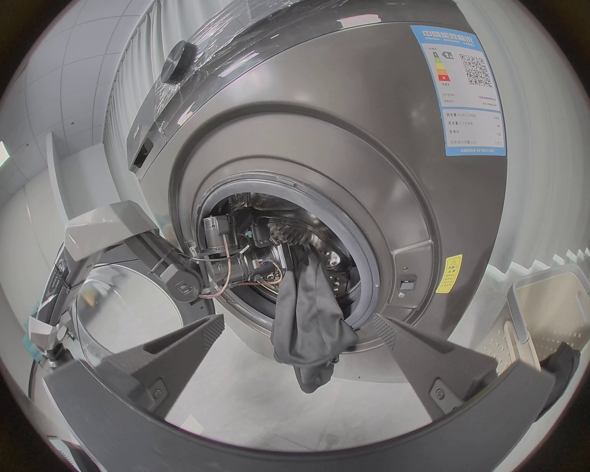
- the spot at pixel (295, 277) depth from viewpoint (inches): 11.2
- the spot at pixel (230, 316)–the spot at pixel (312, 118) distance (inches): 18.6
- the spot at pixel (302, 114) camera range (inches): 4.5
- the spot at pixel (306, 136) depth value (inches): 4.9
